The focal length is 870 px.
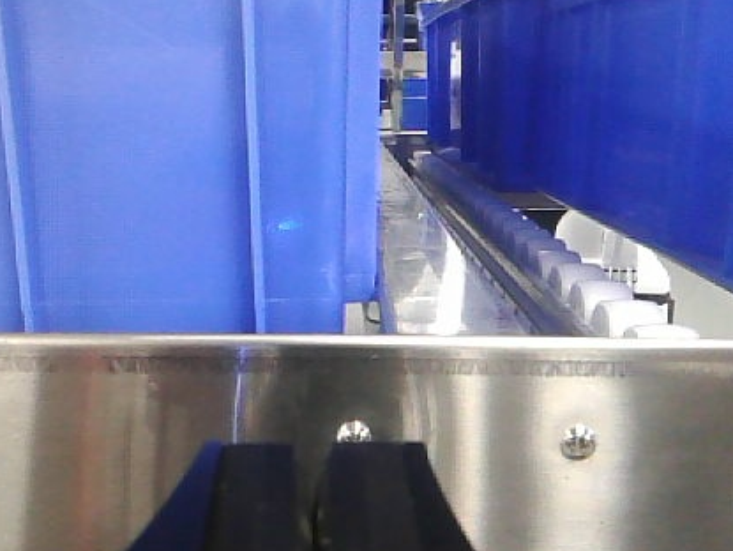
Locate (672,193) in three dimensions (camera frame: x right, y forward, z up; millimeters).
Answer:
(141, 420, 38)

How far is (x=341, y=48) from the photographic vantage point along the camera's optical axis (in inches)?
9.94

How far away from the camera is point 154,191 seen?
9.68 inches

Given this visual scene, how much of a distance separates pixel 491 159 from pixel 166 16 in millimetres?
479

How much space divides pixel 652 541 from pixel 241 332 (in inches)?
4.97

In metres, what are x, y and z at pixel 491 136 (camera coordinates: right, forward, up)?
(0.096, 0.687, 0.108)

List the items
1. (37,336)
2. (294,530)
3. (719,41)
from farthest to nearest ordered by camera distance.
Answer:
(719,41)
(37,336)
(294,530)

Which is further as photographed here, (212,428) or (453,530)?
(212,428)

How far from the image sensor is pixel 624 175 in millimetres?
460

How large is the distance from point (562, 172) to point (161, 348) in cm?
34.5

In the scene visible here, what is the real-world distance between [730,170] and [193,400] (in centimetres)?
23.2

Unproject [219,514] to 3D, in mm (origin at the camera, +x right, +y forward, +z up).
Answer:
(-16, 94, -26)

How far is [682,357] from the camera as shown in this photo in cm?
24.5

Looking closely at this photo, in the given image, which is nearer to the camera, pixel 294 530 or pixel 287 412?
pixel 294 530

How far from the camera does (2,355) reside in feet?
0.781

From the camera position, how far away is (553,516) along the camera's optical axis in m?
0.241

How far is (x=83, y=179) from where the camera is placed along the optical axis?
24.0 cm

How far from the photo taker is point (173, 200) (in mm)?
248

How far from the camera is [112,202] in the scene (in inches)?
9.62

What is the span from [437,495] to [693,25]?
35.8cm

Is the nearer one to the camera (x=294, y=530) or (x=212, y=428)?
(x=294, y=530)

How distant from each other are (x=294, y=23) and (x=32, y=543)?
16.0cm

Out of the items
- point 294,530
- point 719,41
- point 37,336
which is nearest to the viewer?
point 294,530
